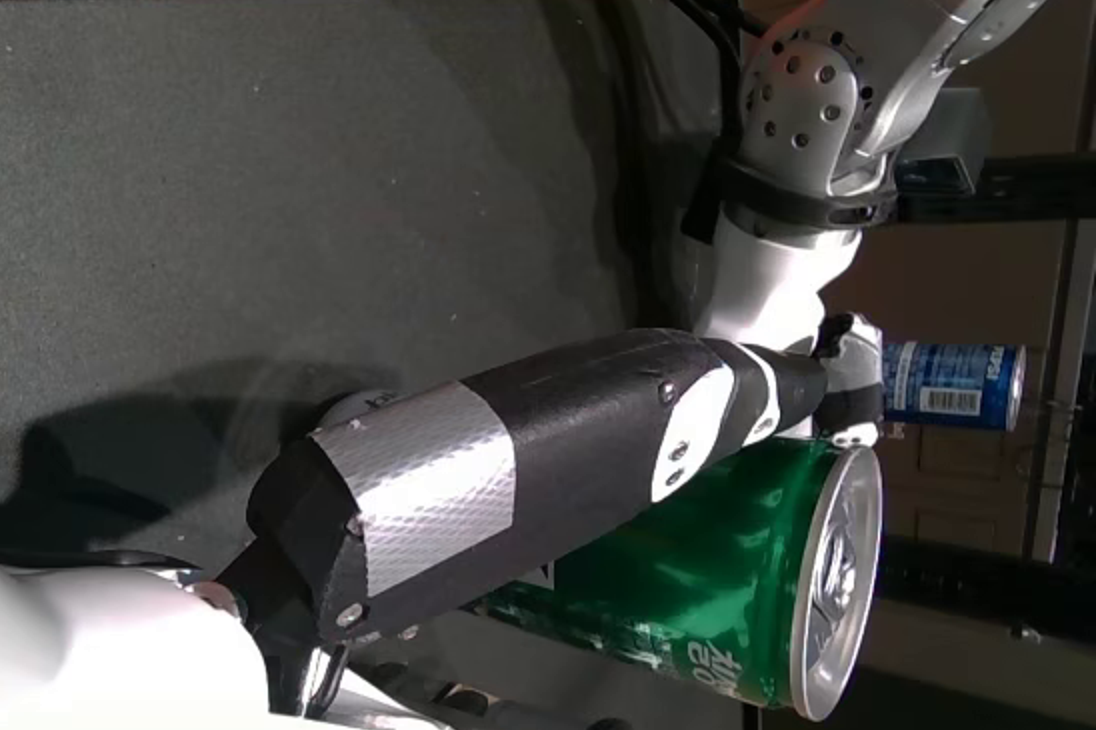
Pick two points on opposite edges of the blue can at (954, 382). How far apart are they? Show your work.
Physical span ≈ 5.1 cm
Edge pixels: (953, 426), (955, 344)
Span in the image = √((955 - 953)² + (426 - 344)²) = 82 px
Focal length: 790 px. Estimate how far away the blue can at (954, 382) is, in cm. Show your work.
Distance from the camera = focal length × physical span / span in the image = 790 × 5.1 / 82 = 49.1 cm
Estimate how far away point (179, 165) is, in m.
0.17
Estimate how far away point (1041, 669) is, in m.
2.21
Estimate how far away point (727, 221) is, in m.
0.31
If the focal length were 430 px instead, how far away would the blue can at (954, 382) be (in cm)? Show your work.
Distance from the camera = focal length × physical span / span in the image = 430 × 5.1 / 82 = 26.7 cm
